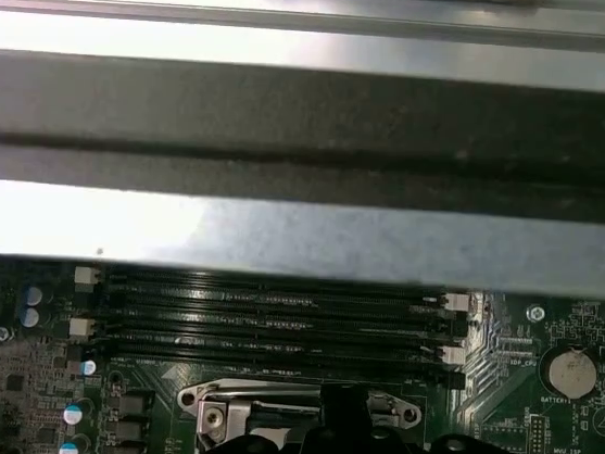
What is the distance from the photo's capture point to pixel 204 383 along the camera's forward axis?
0.181 meters

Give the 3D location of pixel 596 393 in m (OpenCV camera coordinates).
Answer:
(0.126, 0.071, 0.177)

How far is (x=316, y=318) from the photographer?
7.16 inches

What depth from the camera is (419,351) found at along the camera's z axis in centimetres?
17.7

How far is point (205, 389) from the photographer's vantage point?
7.09 inches

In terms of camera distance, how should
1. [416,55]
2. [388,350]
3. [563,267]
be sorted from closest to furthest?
[563,267] < [388,350] < [416,55]

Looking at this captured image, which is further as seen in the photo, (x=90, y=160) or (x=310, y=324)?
(x=310, y=324)

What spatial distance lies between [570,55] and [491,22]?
0.045m

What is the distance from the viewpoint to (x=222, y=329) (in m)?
0.183

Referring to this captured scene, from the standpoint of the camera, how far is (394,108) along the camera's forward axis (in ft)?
0.125

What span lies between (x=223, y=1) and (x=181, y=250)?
0.728 ft

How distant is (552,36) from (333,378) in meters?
0.206

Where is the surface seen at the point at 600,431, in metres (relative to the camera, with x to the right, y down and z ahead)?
(0.127, 0.087, 0.175)

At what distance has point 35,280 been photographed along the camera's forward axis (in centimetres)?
18.8

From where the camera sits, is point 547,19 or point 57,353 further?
point 547,19

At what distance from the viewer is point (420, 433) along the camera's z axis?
17.7 centimetres

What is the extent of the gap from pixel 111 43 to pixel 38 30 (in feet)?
0.125

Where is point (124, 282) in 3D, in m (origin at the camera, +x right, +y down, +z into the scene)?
(-0.076, 0.024, 0.184)

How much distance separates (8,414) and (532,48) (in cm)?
30.2

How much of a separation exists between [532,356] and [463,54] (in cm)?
15.2

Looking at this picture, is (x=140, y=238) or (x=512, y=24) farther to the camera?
(x=512, y=24)

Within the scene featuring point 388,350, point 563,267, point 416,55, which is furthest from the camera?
point 416,55

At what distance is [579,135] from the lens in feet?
0.123
